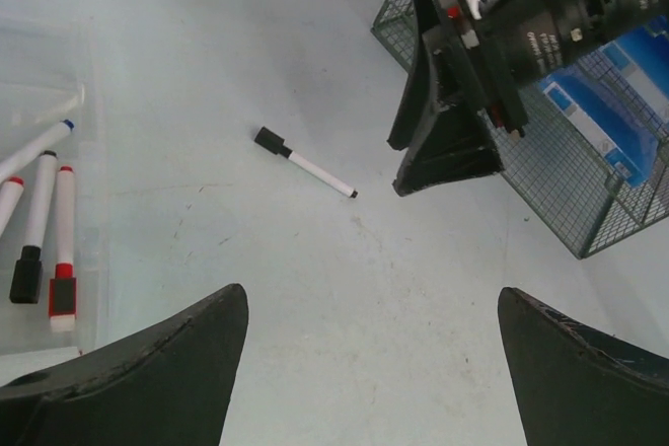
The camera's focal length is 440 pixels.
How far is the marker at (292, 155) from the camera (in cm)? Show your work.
Actual size ~ 10.2 cm
Edge pixels: (259, 133), (354, 197)
Size in pixels = sqrt((354 - 259)**2 + (197 - 133)**2) = 115 px
Depth = focal length * actual size / size in pixels = 440 * 10.2 / 115 = 39.0 cm
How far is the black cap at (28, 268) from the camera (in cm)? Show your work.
Actual size ~ 3.4 cm
Edge pixels: (23, 303), (32, 246)
Size in pixels = sqrt((32 - 23)**2 + (303 - 246)**2) = 58 px
Depth = focal length * actual size / size in pixels = 440 * 3.4 / 58 = 25.8 cm
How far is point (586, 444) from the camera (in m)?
0.087
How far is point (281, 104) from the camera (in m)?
0.425
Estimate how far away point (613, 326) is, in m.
0.524
